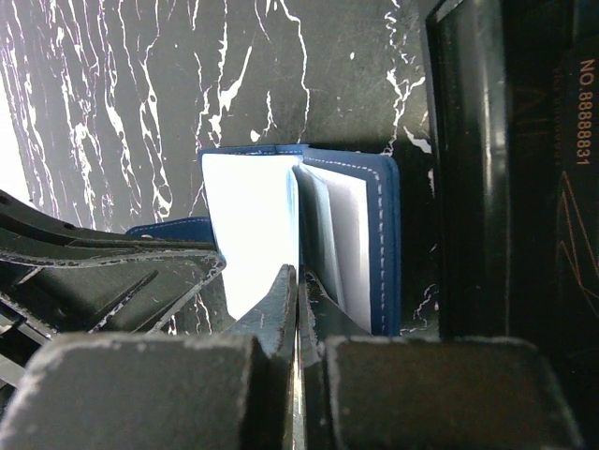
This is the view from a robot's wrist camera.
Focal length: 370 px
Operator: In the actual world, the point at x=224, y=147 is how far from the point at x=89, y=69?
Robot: approx. 0.172 m
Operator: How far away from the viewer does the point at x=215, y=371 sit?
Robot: approx. 0.033 m
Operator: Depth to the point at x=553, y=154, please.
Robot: approx. 0.093 m
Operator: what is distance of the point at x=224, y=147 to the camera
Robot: approx. 0.196 m
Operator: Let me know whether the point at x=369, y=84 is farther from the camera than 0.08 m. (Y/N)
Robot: Y
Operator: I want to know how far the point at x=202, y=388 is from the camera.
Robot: approx. 0.032 m
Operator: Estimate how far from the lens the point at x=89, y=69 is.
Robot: approx. 0.283 m
